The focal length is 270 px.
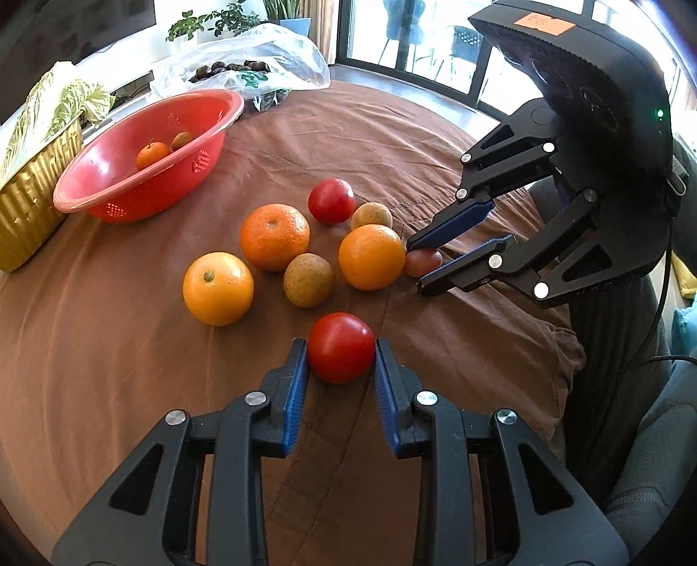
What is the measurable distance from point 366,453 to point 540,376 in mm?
114

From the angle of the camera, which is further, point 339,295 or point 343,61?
point 343,61

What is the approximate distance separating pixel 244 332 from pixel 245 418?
7.2 centimetres

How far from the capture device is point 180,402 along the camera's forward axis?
109 millimetres

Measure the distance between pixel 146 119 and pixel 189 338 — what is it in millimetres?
267

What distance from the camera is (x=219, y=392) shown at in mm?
115

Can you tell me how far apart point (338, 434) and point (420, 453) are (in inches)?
2.07

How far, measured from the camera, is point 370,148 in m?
0.243

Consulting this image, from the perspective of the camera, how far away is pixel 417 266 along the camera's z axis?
15.3 centimetres

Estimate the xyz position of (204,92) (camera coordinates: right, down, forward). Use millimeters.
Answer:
(-145, -200, 209)

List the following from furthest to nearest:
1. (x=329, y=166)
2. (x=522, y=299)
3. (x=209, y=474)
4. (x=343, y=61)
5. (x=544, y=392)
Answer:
(x=343, y=61), (x=329, y=166), (x=522, y=299), (x=544, y=392), (x=209, y=474)

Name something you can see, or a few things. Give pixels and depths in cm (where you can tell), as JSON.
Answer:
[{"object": "red bowl", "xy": [109, 196]}, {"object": "orange", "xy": [372, 257], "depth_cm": 13.3}, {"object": "red tomato", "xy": [341, 347], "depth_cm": 10.5}, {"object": "gold foil tray", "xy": [26, 209]}, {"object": "tangerine", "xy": [152, 156], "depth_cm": 19.4}]

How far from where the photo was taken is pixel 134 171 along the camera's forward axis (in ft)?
0.697

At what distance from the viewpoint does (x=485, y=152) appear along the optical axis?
0.435ft

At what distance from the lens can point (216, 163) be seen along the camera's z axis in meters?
0.219

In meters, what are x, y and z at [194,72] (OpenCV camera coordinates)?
(-0.244, -0.348, 0.298)

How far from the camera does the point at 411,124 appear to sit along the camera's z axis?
11.25 inches

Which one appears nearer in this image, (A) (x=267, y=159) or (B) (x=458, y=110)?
(A) (x=267, y=159)
